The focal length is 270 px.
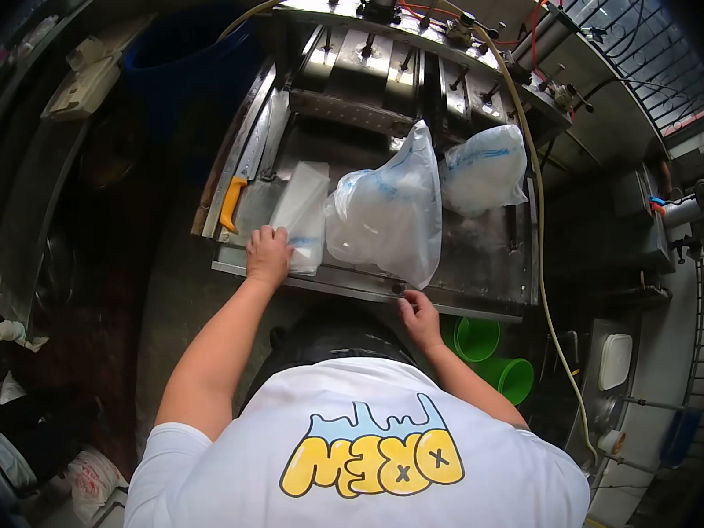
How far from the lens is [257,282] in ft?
1.633

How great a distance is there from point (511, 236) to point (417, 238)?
608 millimetres

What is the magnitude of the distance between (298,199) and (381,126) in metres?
0.302

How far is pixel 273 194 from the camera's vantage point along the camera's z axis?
63.9cm

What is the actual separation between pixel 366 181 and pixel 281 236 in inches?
9.23

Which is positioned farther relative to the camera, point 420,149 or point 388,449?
point 420,149

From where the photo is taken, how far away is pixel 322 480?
146 millimetres

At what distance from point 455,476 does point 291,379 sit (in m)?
0.220

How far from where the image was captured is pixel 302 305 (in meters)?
1.356

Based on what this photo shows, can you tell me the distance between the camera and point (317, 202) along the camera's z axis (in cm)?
62.4

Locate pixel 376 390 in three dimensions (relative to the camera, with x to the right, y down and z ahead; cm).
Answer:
(2.7, 13.4, 26.5)

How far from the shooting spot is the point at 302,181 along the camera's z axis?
0.626 m

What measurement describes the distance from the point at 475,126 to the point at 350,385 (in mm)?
764

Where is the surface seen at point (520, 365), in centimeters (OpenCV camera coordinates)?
(95.1, 56.2, 123.1)

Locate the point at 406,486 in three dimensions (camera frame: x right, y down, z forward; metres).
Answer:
(0.043, 0.165, 0.148)

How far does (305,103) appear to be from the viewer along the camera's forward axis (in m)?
0.610

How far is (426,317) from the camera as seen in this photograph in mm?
537

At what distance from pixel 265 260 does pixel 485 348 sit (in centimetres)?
117.4

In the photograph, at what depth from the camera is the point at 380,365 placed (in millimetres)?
319
